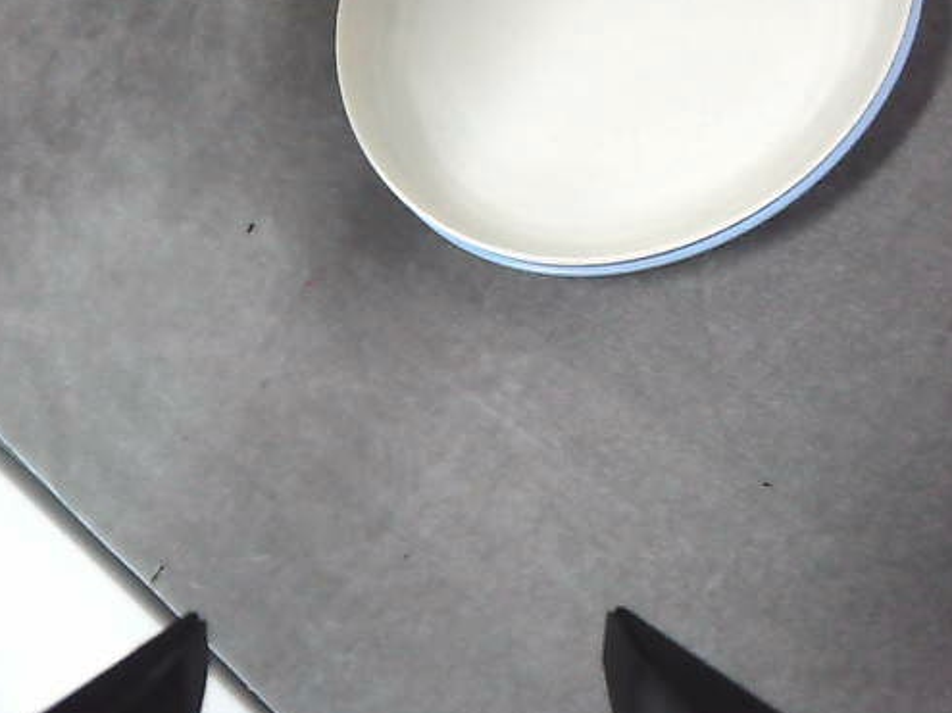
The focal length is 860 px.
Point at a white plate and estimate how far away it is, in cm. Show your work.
Location: (618, 98)
Edge pixels: (350, 125), (868, 125)
Span in pixels = 868 − 350 = 518 px
Real span ≈ 18.1 cm
Depth = focal length × real span ÷ span in pixels = 860 × 18.1 ÷ 518 = 30.1 cm
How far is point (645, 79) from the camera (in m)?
0.326
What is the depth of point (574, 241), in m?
0.317
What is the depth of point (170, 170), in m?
0.414
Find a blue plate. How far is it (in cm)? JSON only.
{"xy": [851, 143], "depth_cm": 27.4}
